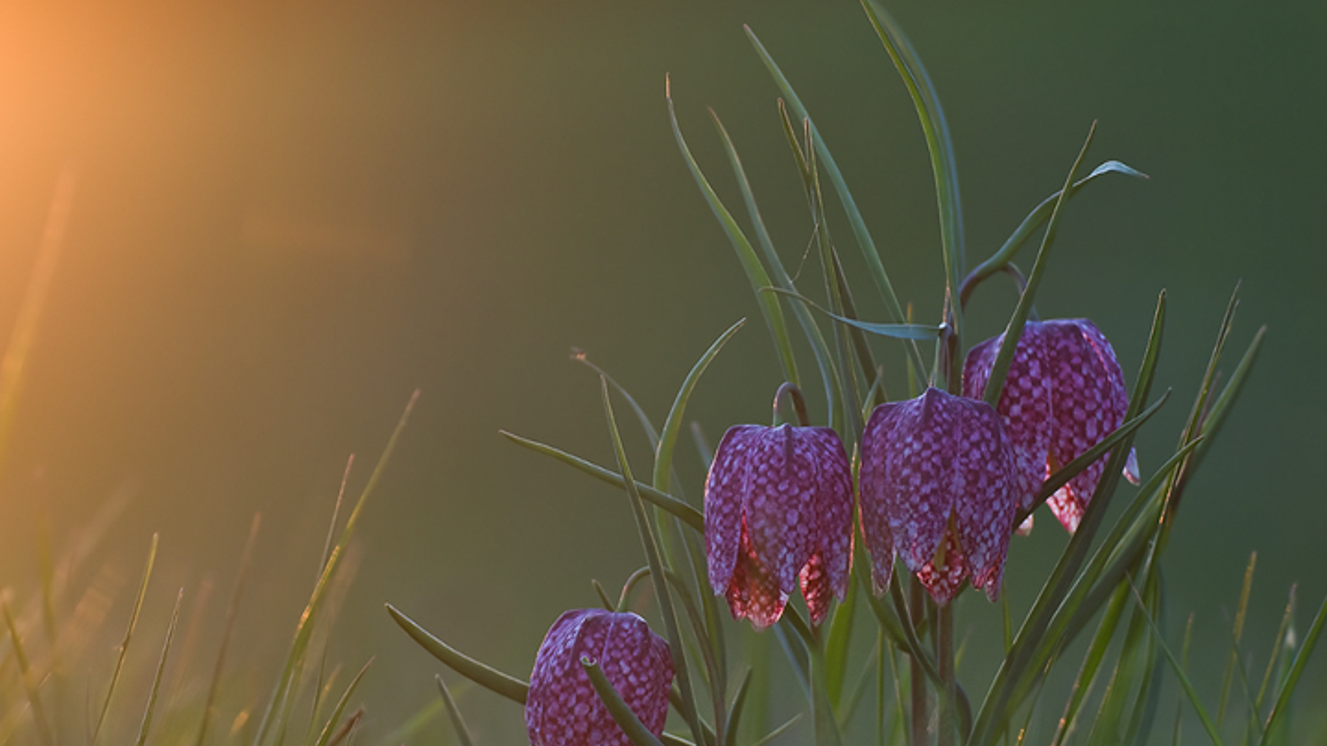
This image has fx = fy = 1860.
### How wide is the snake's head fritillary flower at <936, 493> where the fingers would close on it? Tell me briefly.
2.7cm or so.

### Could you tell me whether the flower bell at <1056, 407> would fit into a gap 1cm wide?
no

